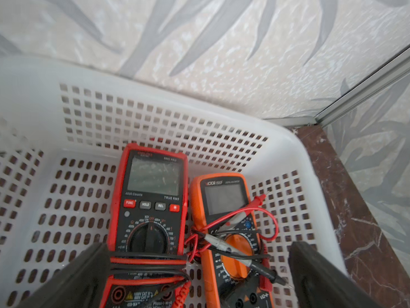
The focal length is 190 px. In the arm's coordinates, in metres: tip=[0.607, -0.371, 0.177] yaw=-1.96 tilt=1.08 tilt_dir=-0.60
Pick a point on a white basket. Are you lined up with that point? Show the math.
White basket: at (282, 136)
Going straight down, the gripper lands at: (160, 261)
Error right in the picture ~ 0.144 m
Error up in the picture ~ 0.137 m
Picture right, in the arm's axes = (cos(yaw), sin(yaw)) = (cos(-1.96), sin(-1.96)) = (-0.379, -0.925)
Picture up, in the arm's axes = (-sin(yaw), cos(yaw)) = (0.925, -0.379)
Move = error right * picture right + error up * picture up = 0.144 * (-0.379, -0.925) + 0.137 * (0.925, -0.379) = (0.072, -0.185) m
Goal = tip + move = (0.607, -0.371) + (0.072, -0.185) = (0.679, -0.556) m
Distance to move = sqrt(0.072**2 + (-0.185)**2) = 0.199 m
Lined up (within 0.02 m)? 0.199 >= 0.02, so no
